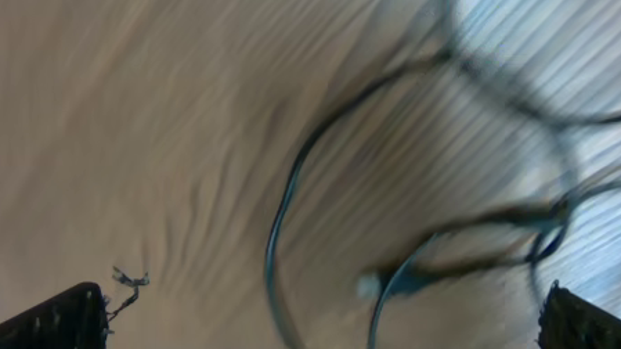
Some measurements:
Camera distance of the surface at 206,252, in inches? 12 inches
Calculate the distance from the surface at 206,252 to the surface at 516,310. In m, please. 0.20 meters
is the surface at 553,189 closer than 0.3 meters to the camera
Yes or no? yes
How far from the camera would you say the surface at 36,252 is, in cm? 35 centimeters
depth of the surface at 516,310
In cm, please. 26 centimeters
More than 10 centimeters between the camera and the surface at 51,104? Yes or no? yes
